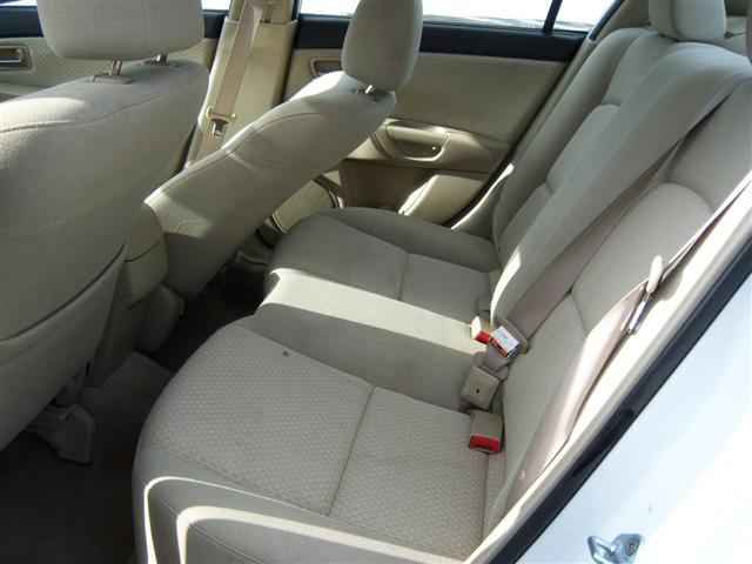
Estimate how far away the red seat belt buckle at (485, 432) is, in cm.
115.0
